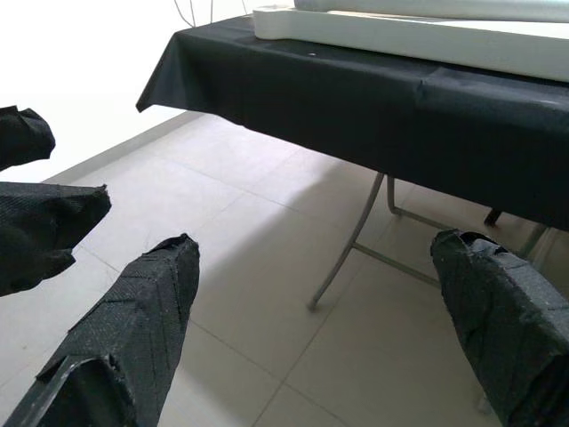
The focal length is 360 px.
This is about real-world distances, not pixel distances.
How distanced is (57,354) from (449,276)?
0.287 ft

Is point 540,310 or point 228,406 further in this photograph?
point 228,406

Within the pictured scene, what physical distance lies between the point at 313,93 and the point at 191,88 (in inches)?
8.36

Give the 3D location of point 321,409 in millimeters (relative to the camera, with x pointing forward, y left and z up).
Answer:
(766, -78, -424)

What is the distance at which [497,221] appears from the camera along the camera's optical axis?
1.160 m

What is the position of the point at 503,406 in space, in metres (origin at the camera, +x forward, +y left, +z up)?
(0.074, -0.045, -0.040)

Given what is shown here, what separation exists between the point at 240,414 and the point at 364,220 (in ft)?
1.722

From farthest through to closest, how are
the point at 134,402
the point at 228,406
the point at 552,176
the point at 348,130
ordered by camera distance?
the point at 228,406 → the point at 348,130 → the point at 552,176 → the point at 134,402

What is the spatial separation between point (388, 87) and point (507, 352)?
301 millimetres

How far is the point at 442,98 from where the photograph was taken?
1.007 ft

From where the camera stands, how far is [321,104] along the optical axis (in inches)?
14.96

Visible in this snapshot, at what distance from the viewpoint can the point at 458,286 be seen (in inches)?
3.51

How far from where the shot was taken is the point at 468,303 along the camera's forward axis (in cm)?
8.5

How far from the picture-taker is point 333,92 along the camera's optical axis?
1.199 feet

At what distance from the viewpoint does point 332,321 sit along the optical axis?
90.2 centimetres

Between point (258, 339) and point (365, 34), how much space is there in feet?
2.365

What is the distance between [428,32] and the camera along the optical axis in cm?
34.9

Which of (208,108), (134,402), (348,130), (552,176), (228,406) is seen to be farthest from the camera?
(228,406)

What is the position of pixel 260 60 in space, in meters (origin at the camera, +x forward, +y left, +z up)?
(0.418, 0.029, 0.175)

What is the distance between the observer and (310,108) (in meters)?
0.390

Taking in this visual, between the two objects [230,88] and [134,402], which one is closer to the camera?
[134,402]

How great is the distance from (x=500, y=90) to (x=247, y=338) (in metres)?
0.765

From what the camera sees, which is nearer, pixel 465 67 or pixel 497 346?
pixel 497 346
